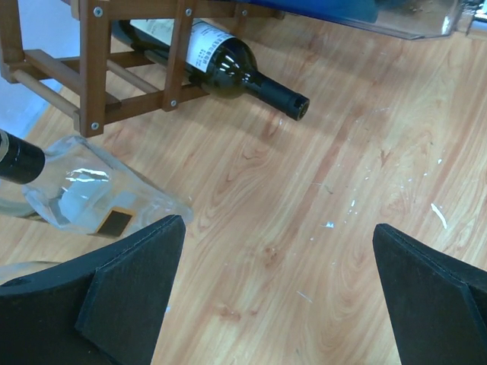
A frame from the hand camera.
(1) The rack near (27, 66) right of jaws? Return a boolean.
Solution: False
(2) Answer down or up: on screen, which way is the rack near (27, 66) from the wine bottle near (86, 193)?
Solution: Up.
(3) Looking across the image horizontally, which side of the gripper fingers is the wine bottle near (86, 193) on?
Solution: Left.
